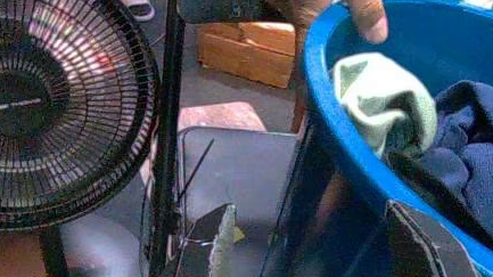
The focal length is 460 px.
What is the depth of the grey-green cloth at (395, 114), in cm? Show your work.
True size ≈ 7.5 cm
Edges: (354, 55), (421, 151)
Apparent size = √((421 − 354)² + (151 − 55)²) = 117 px
Distance from the camera = focal length × true size / apparent size = 460 × 7.5 / 117 = 29.5 cm
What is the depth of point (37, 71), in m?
0.533
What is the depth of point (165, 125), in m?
0.535
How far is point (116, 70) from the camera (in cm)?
57.0
